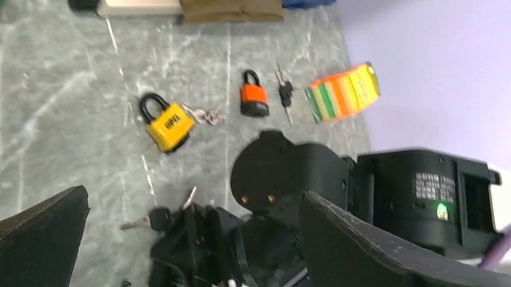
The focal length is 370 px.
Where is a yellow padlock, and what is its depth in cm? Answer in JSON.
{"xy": [171, 127], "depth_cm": 41.8}
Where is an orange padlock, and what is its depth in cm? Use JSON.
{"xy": [255, 107], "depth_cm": 53.5}
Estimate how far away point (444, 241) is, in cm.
22.7
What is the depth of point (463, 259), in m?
0.23
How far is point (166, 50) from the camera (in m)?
0.47
